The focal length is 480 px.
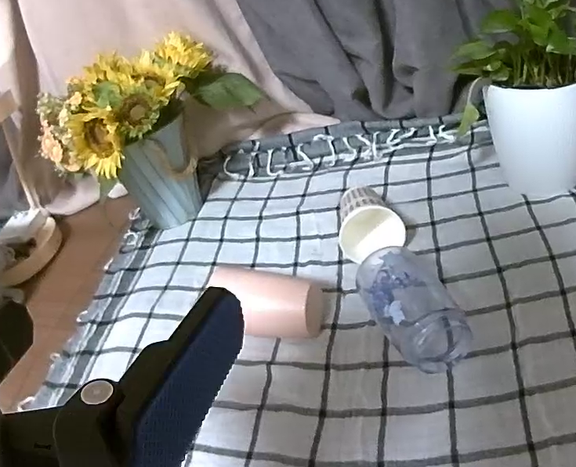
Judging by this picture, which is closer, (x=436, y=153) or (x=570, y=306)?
(x=570, y=306)

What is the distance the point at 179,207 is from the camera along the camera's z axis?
29.40 inches

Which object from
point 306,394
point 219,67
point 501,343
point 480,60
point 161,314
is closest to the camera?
point 501,343

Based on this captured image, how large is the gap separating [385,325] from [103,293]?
43.3cm

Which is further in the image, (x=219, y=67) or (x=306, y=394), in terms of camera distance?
(x=219, y=67)

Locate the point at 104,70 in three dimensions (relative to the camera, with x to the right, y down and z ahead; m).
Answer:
(-0.278, -0.218, 0.640)

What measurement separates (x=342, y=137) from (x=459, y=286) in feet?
1.184

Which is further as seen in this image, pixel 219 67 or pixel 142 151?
pixel 219 67

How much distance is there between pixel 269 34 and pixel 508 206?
46.0 centimetres

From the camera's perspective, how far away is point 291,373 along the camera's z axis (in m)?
0.459

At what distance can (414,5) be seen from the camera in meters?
0.560

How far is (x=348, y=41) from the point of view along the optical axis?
665mm

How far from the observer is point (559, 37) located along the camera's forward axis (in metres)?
0.414

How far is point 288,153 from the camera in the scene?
2.583 feet

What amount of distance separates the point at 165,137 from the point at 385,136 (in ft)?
1.103

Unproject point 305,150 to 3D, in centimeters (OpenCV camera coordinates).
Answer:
(2.7, -13.3, 77.3)

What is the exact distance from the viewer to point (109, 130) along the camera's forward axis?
0.572 m

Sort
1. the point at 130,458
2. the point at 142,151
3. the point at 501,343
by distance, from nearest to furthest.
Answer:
the point at 130,458 → the point at 501,343 → the point at 142,151

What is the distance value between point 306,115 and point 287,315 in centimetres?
44.6

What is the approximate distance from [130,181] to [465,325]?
524mm

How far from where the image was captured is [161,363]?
95mm

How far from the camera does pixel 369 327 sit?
0.474 metres

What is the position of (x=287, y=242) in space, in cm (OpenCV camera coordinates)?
(-0.1, 1.2, 63.4)
